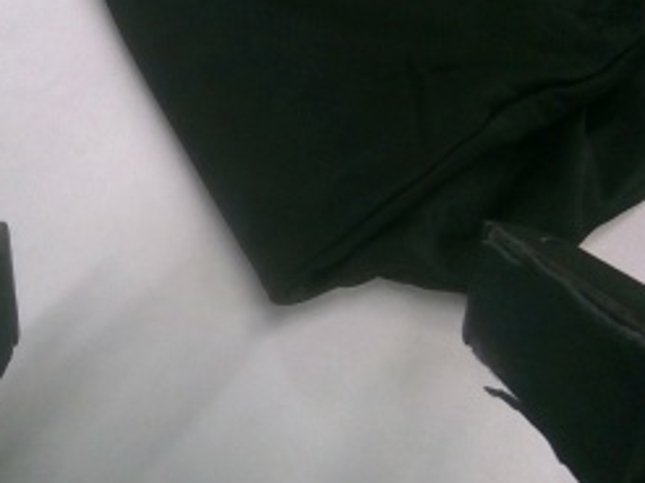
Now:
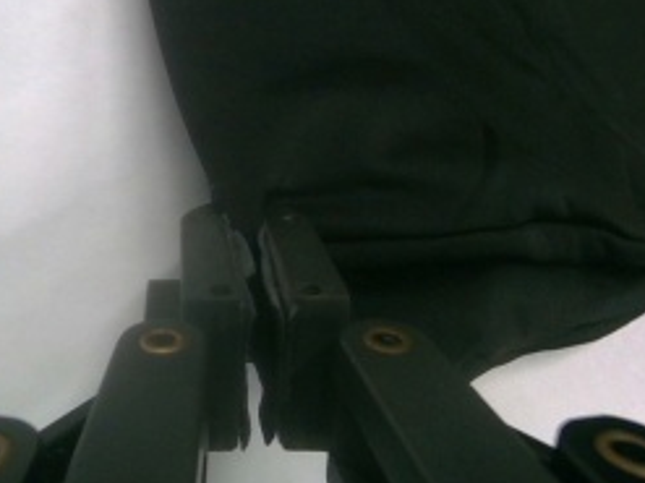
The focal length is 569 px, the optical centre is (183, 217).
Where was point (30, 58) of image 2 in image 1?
[24, 147]
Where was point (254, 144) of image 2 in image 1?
[236, 189]
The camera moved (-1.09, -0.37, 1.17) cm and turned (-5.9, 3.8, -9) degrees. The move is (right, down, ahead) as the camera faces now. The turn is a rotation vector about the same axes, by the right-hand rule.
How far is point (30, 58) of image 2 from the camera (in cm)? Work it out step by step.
Same point in image 1: (24, 147)
Lens distortion: small
Corrected for the turn = (24, 147) rotated by (5.9, -3.8, 9) degrees = (-3, 56)
Disparity in x = -3 - 30 = -33 px
Pixels from centre = -3 - 183 = -186 px
Depth = (focal length * move right - pixels from centre * move ahead) / disparity = (569 * (-1.09) - (-186) * 1.17) / (-33) = (-620.21 - (-217.62)) / (-33) = -402.59 / (-33) = 12.2 cm
